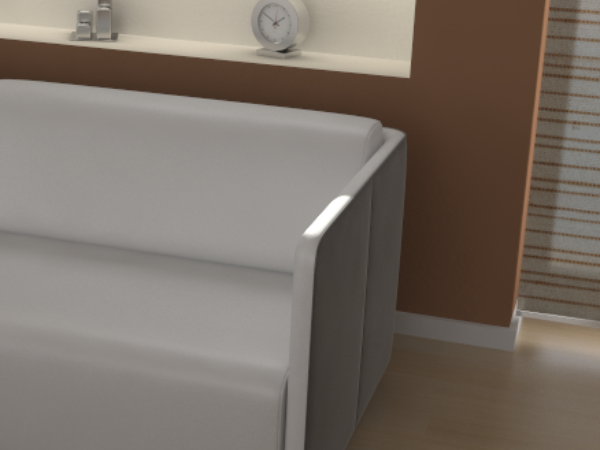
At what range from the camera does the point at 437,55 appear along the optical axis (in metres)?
3.22

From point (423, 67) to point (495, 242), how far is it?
518 mm

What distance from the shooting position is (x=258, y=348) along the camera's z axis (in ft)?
7.85

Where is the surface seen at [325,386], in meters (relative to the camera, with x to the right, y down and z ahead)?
(0.05, 0.31, 2.36)

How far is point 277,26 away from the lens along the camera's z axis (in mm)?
3453

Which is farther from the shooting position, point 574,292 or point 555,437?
point 574,292

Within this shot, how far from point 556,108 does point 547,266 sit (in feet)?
1.46

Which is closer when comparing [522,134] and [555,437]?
[555,437]

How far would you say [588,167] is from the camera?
3288mm

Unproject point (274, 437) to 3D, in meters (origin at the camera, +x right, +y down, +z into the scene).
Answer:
(-0.05, 0.40, 2.31)

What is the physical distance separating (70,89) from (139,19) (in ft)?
2.32

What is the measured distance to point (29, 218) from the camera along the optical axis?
2965 millimetres

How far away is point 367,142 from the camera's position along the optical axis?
9.22 feet

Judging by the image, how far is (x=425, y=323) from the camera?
3436 millimetres

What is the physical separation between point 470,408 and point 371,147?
719 mm

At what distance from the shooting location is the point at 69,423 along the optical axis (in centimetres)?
242

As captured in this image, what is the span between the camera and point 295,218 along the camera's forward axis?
2803 millimetres

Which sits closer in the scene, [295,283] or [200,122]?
[295,283]

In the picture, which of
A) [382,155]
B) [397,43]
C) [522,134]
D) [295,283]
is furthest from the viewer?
[397,43]

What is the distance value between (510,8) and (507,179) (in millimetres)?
458

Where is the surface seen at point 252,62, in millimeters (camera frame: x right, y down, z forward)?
(-132, -455, 3375)

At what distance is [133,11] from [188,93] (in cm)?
41

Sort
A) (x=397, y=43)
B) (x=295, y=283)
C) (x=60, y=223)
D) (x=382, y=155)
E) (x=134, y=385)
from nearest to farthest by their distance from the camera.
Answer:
(x=295, y=283) < (x=134, y=385) < (x=382, y=155) < (x=60, y=223) < (x=397, y=43)
